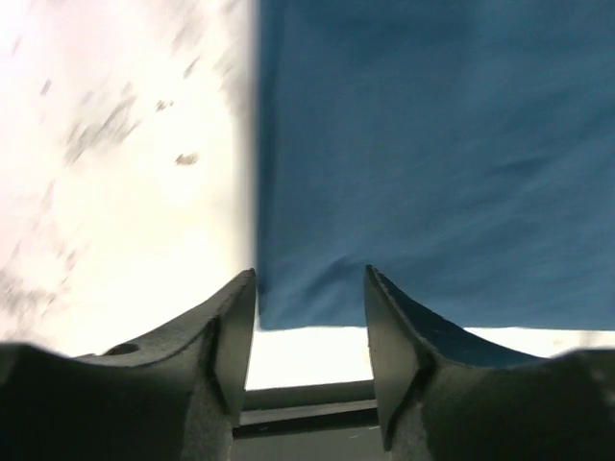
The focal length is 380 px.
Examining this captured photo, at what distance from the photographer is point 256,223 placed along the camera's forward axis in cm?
18.1

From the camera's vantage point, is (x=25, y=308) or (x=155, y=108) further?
(x=25, y=308)

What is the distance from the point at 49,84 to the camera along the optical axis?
5.76 inches

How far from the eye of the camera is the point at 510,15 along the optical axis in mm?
149

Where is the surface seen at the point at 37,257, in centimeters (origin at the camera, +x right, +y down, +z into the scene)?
(-12.9, 1.2, 17.5)

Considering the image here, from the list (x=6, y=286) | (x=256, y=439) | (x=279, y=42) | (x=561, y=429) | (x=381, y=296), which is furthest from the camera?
(x=256, y=439)

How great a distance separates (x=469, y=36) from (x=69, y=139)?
0.170 m

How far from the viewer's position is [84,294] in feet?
0.607

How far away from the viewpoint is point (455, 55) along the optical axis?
0.506ft

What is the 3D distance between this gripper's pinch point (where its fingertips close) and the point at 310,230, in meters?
0.035

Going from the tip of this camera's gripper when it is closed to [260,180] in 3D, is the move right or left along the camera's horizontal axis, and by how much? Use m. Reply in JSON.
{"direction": "left", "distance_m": 0.022}

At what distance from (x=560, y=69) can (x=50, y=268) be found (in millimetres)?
245

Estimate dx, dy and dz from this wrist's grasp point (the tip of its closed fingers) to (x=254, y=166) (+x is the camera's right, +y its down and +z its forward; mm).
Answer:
(-25, -48, 20)

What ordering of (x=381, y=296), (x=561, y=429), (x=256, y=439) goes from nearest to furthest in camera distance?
(x=561, y=429) < (x=381, y=296) < (x=256, y=439)

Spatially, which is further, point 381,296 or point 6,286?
point 6,286

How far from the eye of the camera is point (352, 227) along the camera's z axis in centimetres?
18.1

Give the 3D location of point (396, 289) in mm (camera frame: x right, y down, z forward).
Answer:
(27, 19, 123)

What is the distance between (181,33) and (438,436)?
0.514ft

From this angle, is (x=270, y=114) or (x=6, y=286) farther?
(x=6, y=286)

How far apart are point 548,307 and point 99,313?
243 mm

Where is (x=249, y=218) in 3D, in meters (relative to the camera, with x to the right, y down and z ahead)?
(-0.030, -0.006, 0.179)

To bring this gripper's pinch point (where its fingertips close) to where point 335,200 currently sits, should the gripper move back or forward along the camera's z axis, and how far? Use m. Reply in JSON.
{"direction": "forward", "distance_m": 0.025}

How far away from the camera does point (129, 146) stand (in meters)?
0.160

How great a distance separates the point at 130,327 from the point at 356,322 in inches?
4.69

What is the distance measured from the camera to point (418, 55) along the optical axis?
153 mm

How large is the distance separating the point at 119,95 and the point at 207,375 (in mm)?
124

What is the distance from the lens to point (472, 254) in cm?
19.3
